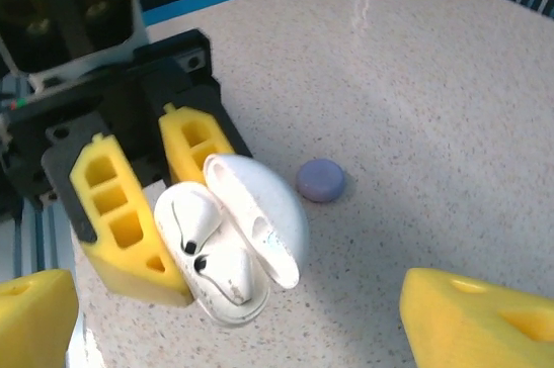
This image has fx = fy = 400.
Operator: tcp to the white earbud @ (193, 224) along the approach axis, how far
Give it in millimeters. No need to be exact. Just the number.
Robot: 29
Operator: The white earbud @ (193, 224): left or right of the hand?
Robot: left
